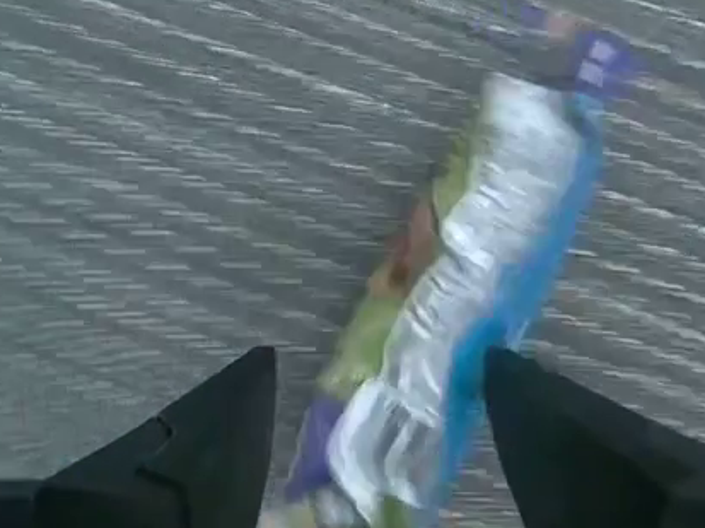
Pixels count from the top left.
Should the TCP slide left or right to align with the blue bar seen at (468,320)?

Right.

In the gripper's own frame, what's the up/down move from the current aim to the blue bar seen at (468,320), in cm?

1.1 cm up.

